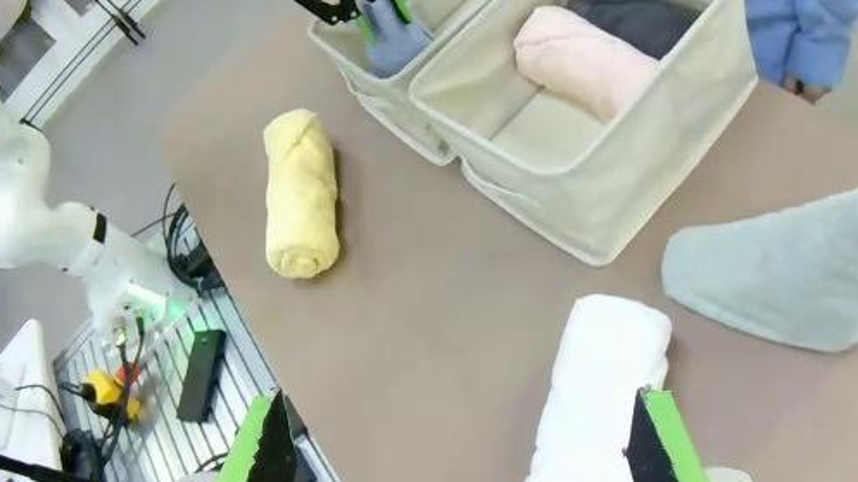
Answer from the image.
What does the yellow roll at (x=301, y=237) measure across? Just about 8.2 centimeters.
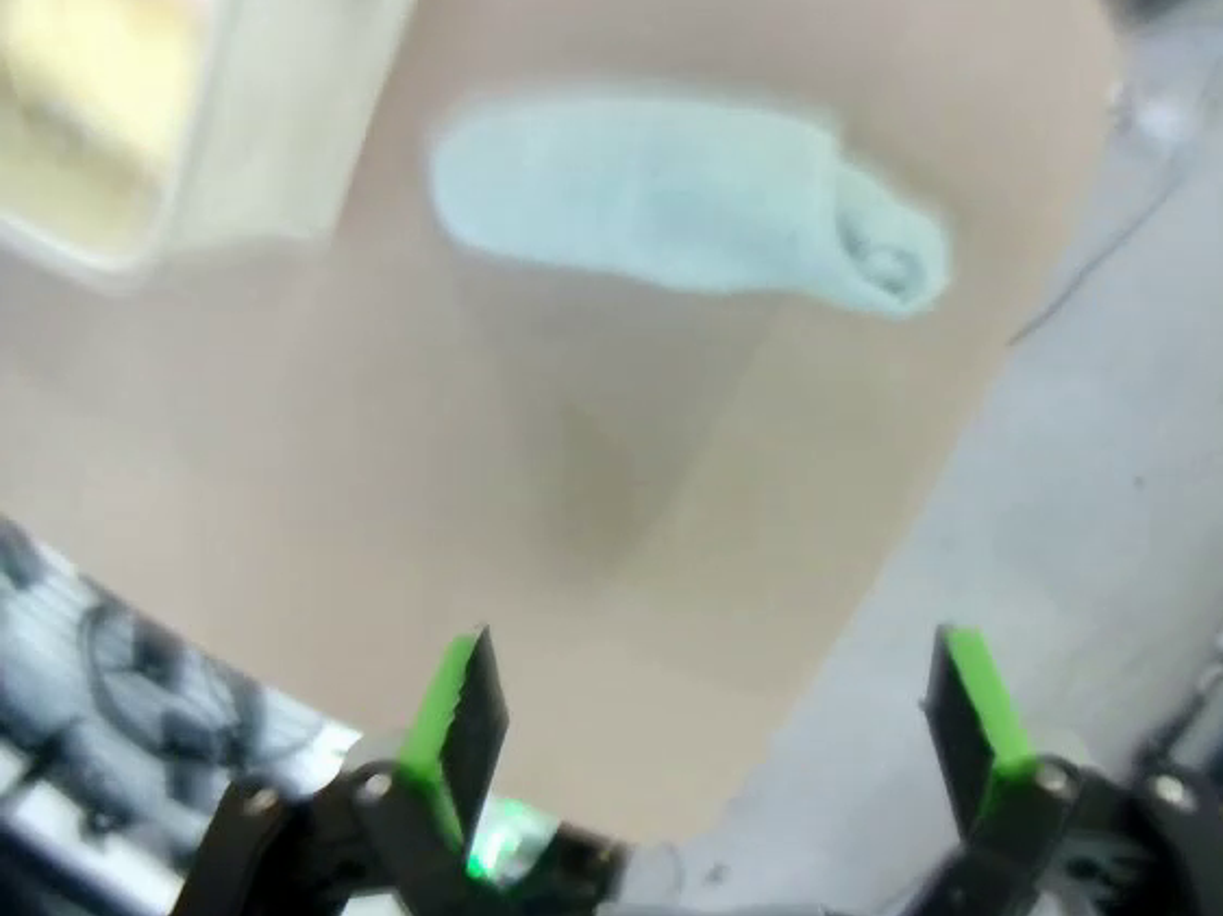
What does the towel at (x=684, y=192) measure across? Just about 9.2 centimeters.
